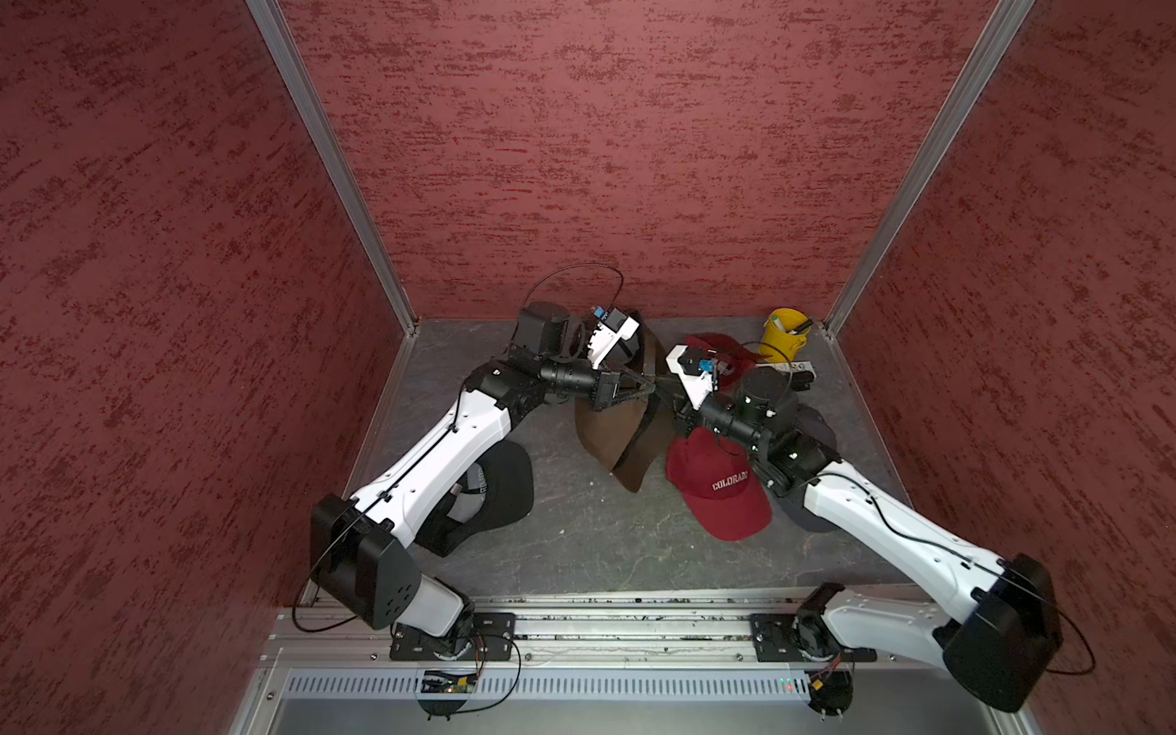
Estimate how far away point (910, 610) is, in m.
0.536
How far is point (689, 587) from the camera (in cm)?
81.0
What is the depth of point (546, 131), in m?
0.861
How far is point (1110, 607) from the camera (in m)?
0.587
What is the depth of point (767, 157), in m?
0.907
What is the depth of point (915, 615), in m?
0.522
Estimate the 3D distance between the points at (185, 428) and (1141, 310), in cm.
124.5
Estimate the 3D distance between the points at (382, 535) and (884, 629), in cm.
59.5
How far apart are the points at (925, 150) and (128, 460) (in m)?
1.368
